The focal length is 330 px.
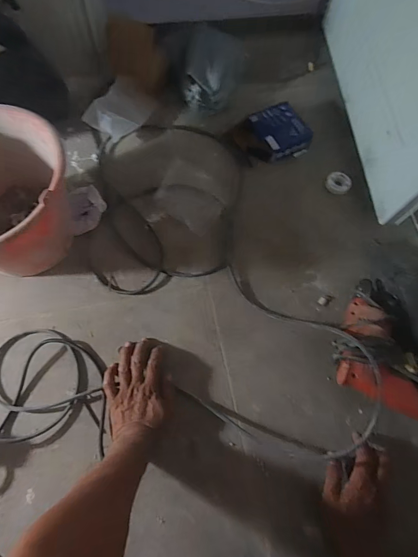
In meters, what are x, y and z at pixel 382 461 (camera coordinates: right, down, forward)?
(0.271, 0.288, 0.525)

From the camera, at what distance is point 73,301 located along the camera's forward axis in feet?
2.080

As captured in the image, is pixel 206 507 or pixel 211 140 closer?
pixel 206 507

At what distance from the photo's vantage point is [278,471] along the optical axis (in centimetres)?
54.9

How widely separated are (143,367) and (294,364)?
27.6 centimetres

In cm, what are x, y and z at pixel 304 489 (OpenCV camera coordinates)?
(15.3, 34.4, 53.7)

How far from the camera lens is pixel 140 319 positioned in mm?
626

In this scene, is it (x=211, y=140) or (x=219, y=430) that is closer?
(x=219, y=430)

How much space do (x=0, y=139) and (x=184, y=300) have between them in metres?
0.465

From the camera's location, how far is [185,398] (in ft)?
1.887

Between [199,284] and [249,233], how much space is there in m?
0.159

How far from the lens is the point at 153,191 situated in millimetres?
727

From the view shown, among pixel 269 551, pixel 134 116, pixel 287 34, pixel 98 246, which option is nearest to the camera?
pixel 269 551

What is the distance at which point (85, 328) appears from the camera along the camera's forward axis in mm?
616

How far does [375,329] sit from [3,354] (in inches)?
26.33

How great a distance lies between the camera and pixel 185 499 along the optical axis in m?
0.534

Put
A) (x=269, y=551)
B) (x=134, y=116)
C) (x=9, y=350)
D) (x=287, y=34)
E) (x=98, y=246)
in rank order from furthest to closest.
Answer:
(x=287, y=34) > (x=134, y=116) > (x=98, y=246) > (x=9, y=350) > (x=269, y=551)

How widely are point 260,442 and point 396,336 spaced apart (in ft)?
1.059

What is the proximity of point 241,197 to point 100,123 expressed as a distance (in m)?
0.358

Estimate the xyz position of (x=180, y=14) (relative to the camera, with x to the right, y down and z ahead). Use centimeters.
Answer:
(-8.4, -75.9, 95.2)

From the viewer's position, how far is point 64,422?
1.831ft

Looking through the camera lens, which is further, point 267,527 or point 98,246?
point 98,246

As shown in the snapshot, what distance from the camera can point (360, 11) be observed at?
2.437 feet
